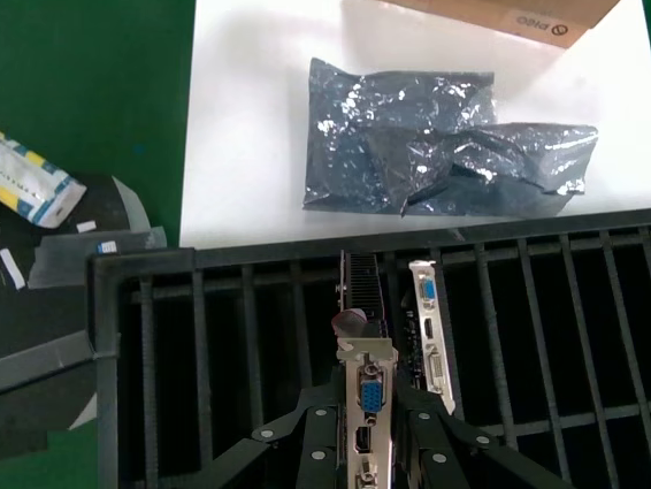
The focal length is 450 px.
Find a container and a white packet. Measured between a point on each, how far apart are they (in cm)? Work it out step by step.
Container: pixel (445, 155), depth ≈ 42.9 cm
White packet: pixel (21, 172), depth ≈ 85.3 cm
Gap in the image plane ≈ 71.5 cm
Depth gap = 85.3 − 42.9 = 42.4 cm
Total distance = √(gap in the image plane² + depth gap²) = √(71.5² + 42.4²) = 83.1 cm
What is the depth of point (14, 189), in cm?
84.4
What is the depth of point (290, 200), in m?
0.505
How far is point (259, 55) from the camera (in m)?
0.538
